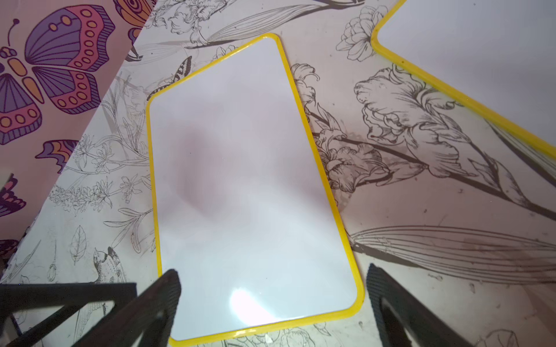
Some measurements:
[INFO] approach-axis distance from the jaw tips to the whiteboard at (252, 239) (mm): 91
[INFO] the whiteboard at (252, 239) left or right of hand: left
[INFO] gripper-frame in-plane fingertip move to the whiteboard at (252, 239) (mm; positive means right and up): (-24, -65)
